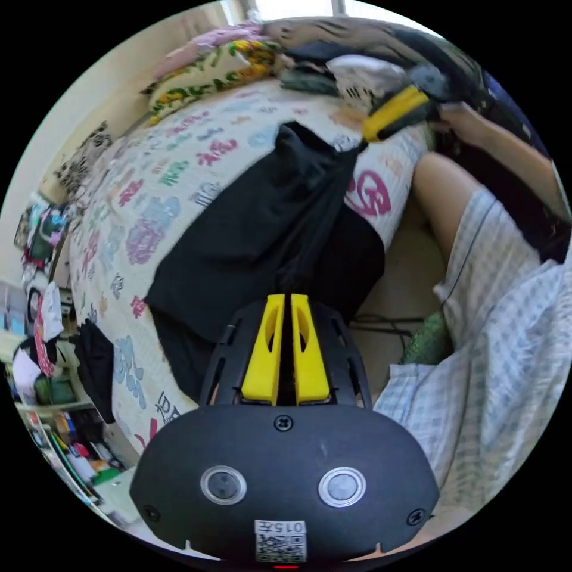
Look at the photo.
Query: Is the point at [208, 428] or is the point at [161, 292] the farther one from the camera?
Result: point at [161, 292]
Query: depth of the point at [249, 205]
Report lengths in centimetres.
Result: 28.1
Query: Please compare the point at [212, 285] and the point at [156, 227] and say which is nearer to the camera.
Result: point at [212, 285]
Query: What's the range from the camera to the point at [348, 161] in centimetres?
Result: 27.4
Query: Is the point at [307, 146] less than 60 cm away from where the picture was taken?
Result: Yes
Query: Work out how far the point at [348, 161] is from the point at [208, 428]. Report lengths in centimetres.
Result: 42.5
